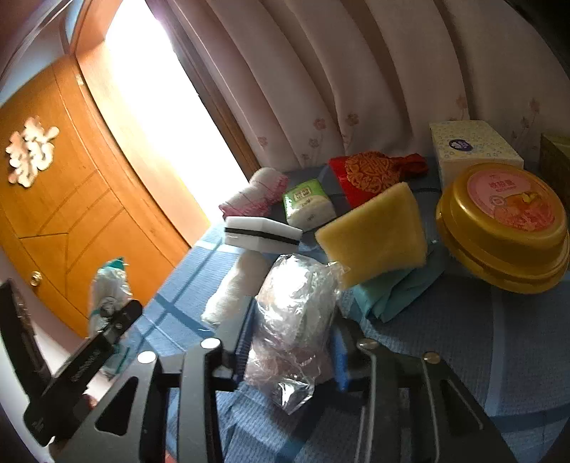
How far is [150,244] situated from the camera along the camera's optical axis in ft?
3.142

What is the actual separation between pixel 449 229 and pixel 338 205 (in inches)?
5.78

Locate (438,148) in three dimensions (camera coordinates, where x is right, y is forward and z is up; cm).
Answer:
(14.9, 16.4, 9.6)

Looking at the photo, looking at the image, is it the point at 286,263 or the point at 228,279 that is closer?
the point at 286,263

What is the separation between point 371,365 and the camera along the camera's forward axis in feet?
0.222

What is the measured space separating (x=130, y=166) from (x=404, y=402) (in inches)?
48.45

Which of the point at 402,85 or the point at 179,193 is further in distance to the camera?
the point at 179,193

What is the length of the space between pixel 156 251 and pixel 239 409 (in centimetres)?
108.7

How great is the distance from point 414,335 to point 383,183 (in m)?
0.151

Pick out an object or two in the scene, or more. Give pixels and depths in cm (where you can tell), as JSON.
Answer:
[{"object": "crinkly clear bag", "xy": [296, 313]}, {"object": "tissue box", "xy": [470, 146]}, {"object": "teal cloth", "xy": [395, 292], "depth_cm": 13.1}, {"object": "green tissue pack", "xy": [308, 203], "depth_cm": 22.5}, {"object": "yellow sponge", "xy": [378, 232], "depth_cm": 10.5}, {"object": "yellow round tub", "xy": [502, 224]}]

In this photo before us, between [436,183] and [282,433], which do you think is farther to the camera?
[436,183]

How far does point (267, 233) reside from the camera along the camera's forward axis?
178mm

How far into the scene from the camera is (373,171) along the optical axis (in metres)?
0.207

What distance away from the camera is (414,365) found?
6.6cm

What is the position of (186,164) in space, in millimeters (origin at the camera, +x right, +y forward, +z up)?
(-533, 1016, 427)

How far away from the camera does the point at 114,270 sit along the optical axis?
0.153 meters

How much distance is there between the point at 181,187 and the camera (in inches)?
43.17

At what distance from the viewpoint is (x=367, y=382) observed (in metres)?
0.065
